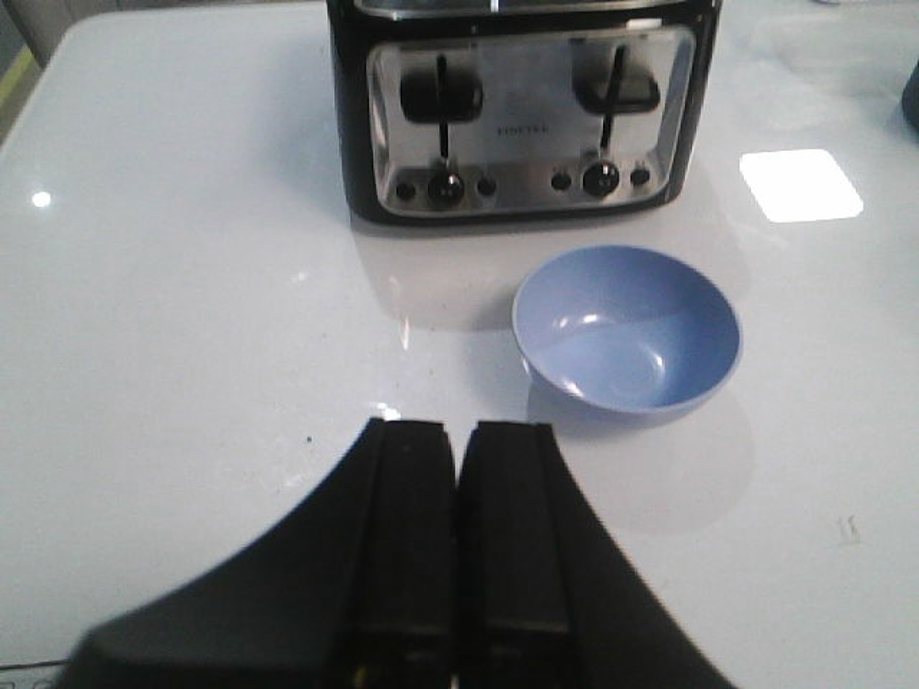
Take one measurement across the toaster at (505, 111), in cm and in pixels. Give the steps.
Actual size ≈ 24.8 cm
Edges: (338, 111), (700, 111)
Apparent size = 700 - 338 = 362 px
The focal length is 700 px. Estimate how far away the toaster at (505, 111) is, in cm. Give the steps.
Distance from the camera = focal length × actual size / apparent size = 700 × 24.8 / 362 = 48.0 cm
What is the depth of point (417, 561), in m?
0.081
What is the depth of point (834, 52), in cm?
71.4
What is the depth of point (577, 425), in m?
0.435
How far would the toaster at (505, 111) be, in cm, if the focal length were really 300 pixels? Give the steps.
Distance from the camera = focal length × actual size / apparent size = 300 × 24.8 / 362 = 20.6 cm
